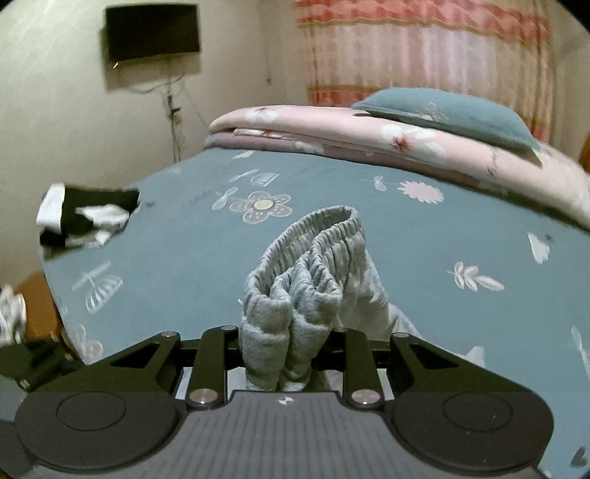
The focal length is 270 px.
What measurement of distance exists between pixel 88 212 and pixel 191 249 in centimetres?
39.6

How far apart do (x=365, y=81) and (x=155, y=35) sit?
1795 millimetres

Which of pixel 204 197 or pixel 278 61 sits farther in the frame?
pixel 278 61

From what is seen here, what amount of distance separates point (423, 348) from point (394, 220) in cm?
59.6

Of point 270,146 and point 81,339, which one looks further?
point 270,146

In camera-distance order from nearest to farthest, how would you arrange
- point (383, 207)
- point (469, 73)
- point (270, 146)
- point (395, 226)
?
point (395, 226), point (383, 207), point (270, 146), point (469, 73)

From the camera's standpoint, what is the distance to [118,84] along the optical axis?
122.6cm

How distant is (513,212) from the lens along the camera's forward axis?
0.618 meters

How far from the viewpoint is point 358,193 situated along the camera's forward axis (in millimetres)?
748

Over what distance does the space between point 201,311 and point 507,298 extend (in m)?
0.548

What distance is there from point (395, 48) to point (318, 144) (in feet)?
5.469

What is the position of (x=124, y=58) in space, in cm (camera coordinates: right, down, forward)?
(-97.1, -116.8, 111.3)

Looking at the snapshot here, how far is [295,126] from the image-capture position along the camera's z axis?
3.493 ft

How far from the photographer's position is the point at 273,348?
0.292ft

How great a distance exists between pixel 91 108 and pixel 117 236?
1168 millimetres

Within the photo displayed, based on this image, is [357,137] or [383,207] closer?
[383,207]

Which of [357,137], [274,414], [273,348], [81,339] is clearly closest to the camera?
[274,414]

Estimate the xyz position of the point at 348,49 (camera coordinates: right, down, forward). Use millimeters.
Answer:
(569, -1850, 1946)

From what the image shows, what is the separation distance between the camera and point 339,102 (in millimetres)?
2334

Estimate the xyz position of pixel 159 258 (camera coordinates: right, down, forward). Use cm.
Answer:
(-28.0, 1.4, 56.3)

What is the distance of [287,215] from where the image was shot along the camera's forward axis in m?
0.666

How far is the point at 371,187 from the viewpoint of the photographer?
777mm

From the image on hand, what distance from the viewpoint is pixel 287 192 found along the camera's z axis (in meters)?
0.775
